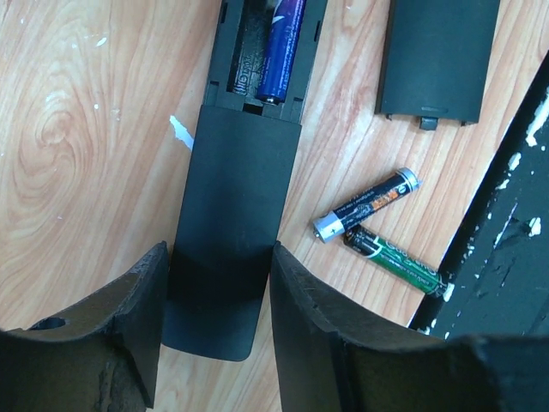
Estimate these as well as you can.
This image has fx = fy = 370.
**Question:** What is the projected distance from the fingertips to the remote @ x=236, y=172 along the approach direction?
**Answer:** Approx. 0.016 m.

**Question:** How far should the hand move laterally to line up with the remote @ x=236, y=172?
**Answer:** It's 0.006 m to the right.

